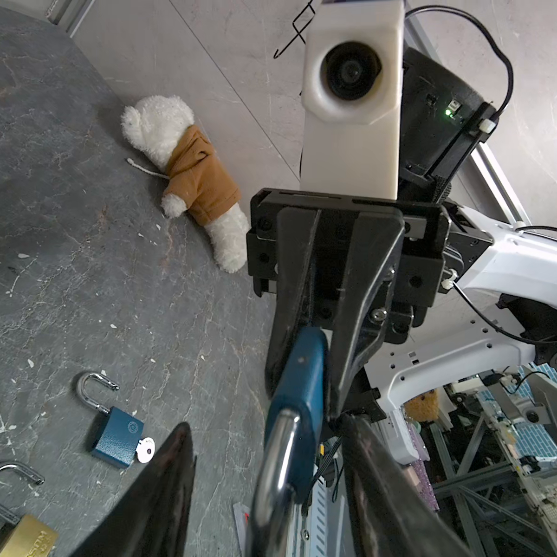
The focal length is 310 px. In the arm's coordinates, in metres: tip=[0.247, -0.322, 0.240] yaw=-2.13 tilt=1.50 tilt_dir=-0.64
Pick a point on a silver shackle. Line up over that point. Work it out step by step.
Silver shackle: at (276, 463)
Going straight down, the gripper lands at: (268, 444)
Offset right in the image: about -0.013 m (measured in the arm's xy plane; from this camera angle, the point appears right of the landing spot)
Offset up in the image: about -0.014 m
Image right, in the arm's axes = (cos(yaw), sin(yaw)) = (cos(-2.13), sin(-2.13)) = (-0.531, -0.848)
Image up, in the arm's axes = (-sin(yaw), cos(yaw)) = (0.848, -0.531)
Move = offset right * image right + offset up * image up = -0.013 * (-0.531, -0.848) + (-0.014) * (0.848, -0.531) = (-0.005, 0.018) m
Goal = tip + move = (0.247, -0.322) + (-0.005, 0.018) = (0.242, -0.304) m
Distance to move = sqrt((-0.005)^2 + 0.018^2) = 0.019 m
Lined up before moving (within 0.02 m)? 0.019 < 0.02, so yes
